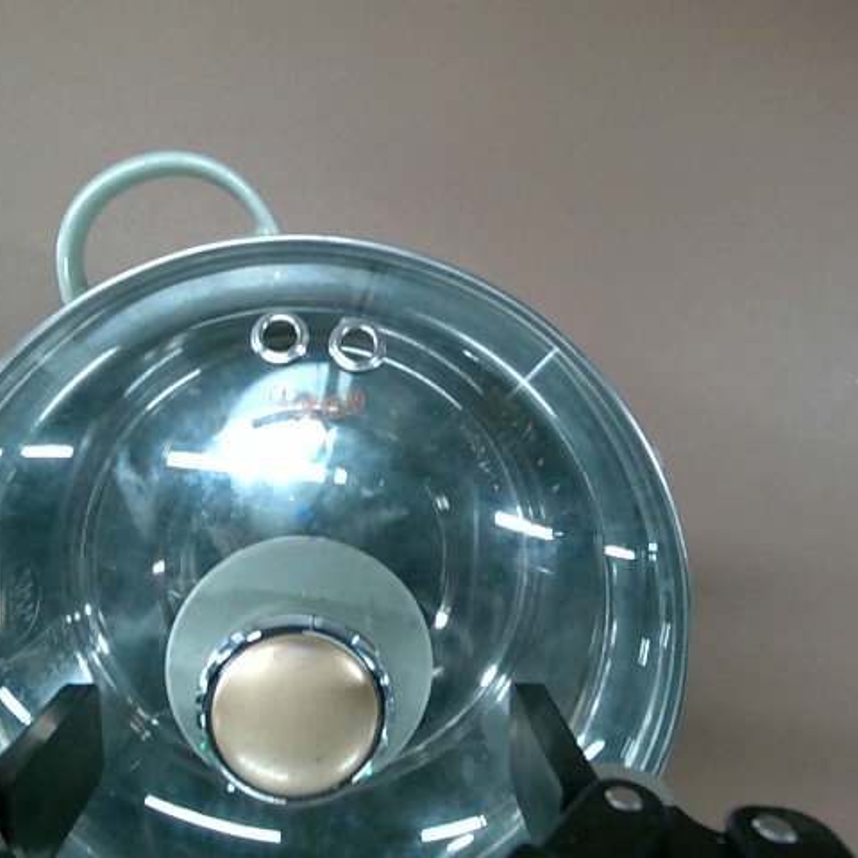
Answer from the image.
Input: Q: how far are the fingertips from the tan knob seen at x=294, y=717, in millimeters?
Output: 13 mm.
